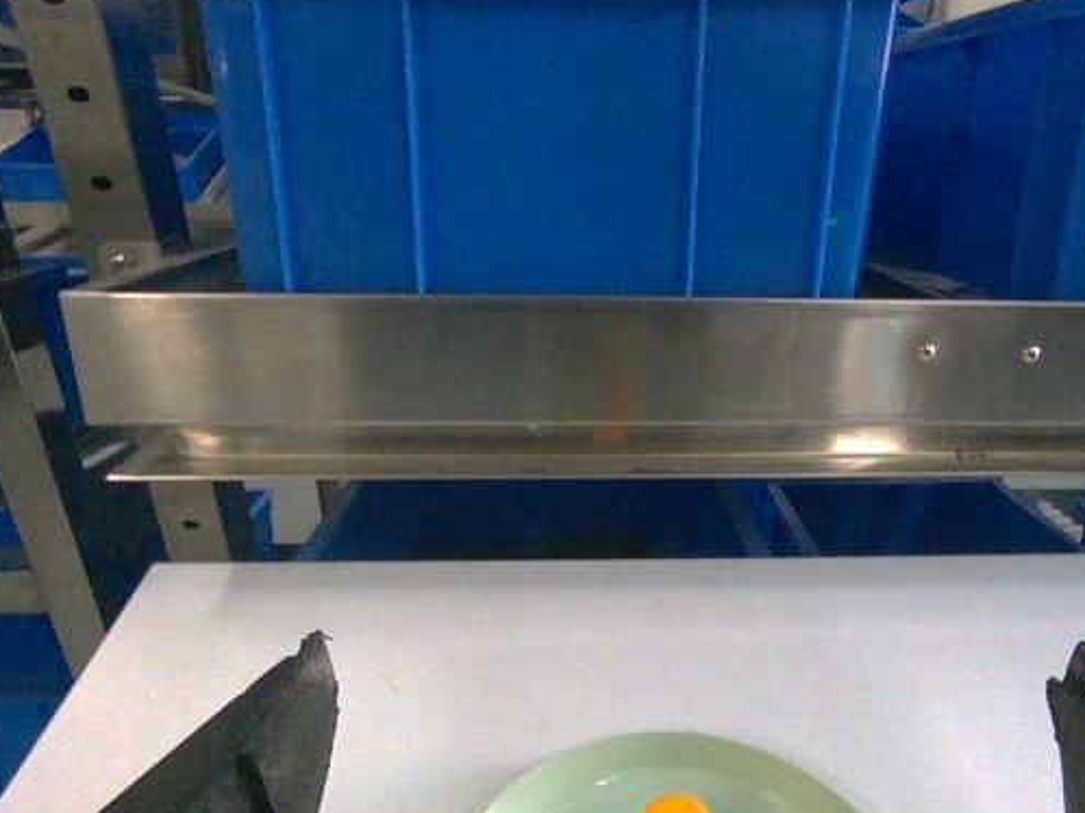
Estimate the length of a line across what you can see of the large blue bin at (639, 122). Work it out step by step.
Actual span ≈ 30.8 cm
Endpoints: (222, 122), (877, 122)
Span in the image = 877 - 222 = 655 px
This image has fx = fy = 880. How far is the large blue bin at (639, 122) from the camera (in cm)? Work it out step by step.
Depth = focal length × actual span / span in the image = 880 × 30.8 / 655 = 41.4 cm
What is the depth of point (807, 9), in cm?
39.4
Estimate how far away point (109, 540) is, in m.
0.638
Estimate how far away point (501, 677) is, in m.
0.462
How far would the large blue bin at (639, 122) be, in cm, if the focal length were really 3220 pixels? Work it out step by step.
Depth = focal length × actual span / span in the image = 3220 × 30.8 / 655 = 151.4 cm
